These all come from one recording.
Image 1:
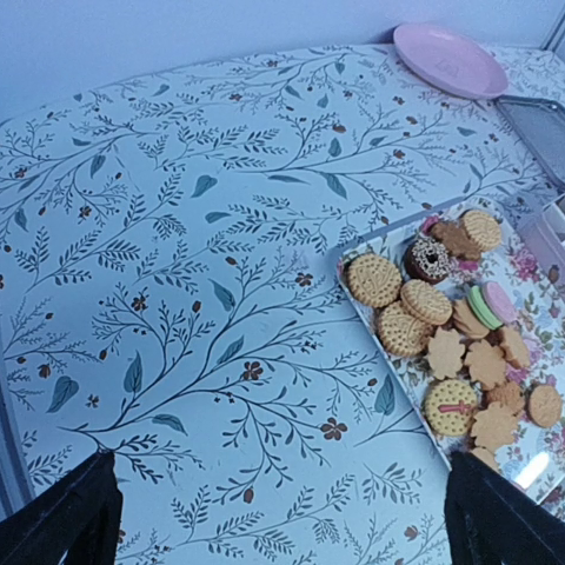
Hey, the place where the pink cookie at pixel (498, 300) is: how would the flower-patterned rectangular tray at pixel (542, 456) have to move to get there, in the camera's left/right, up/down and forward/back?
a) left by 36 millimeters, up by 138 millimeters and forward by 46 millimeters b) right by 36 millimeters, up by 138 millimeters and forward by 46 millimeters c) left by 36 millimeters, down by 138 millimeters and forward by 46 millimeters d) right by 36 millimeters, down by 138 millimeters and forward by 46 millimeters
a
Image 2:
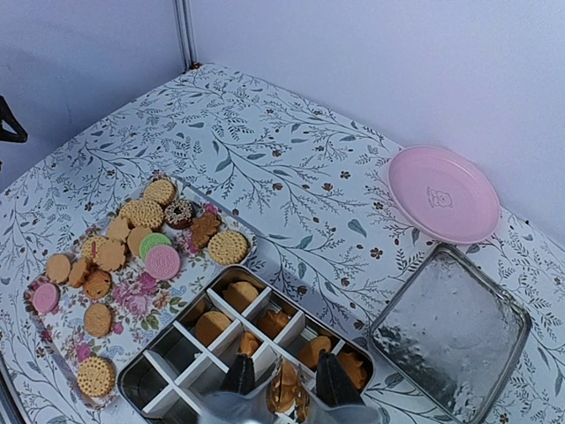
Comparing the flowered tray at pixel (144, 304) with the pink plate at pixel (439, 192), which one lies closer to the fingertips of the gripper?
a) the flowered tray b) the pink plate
a
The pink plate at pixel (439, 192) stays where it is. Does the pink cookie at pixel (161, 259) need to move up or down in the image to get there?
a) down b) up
b
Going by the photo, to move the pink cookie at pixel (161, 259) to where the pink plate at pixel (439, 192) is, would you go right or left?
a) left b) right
b
